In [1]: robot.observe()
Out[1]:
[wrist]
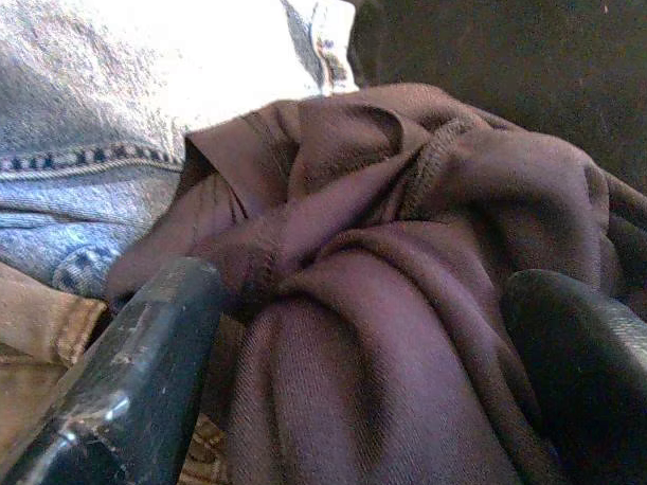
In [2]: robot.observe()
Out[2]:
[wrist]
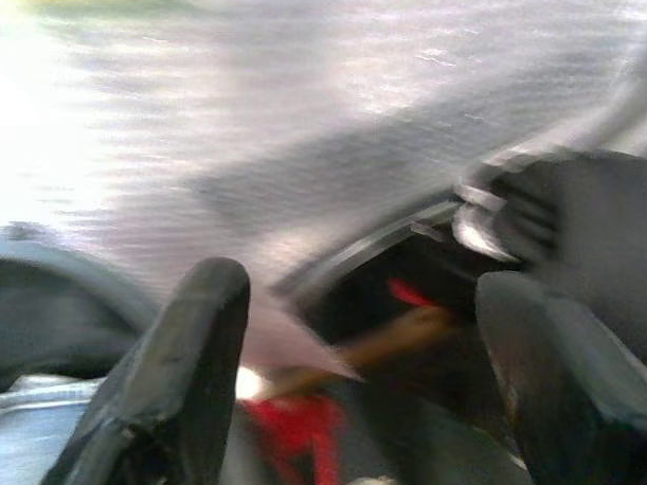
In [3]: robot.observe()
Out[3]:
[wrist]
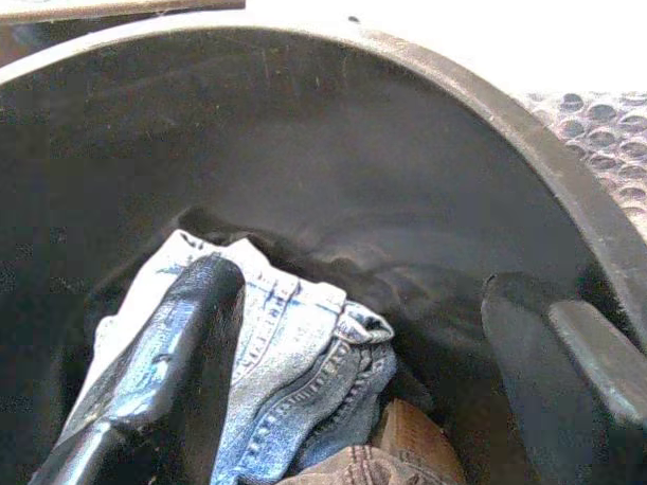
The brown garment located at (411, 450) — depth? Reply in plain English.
It's about 25.9 centimetres away.

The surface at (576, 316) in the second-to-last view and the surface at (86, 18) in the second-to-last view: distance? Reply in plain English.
approx 15.9 centimetres

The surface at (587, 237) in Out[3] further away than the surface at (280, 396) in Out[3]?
no

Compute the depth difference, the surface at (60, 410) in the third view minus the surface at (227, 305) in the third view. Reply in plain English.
It's 20.8 centimetres farther away.

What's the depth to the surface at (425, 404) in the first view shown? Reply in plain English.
About 6.7 centimetres.

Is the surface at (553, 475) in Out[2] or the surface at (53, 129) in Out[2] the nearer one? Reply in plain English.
The surface at (553, 475) in Out[2] is closer to the camera.

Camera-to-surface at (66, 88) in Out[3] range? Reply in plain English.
Somewhere near 19.7 centimetres.

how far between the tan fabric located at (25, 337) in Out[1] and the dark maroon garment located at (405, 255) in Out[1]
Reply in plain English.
Just about 11.3 centimetres.

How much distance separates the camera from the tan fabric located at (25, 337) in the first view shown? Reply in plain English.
Maybe 12.8 centimetres.

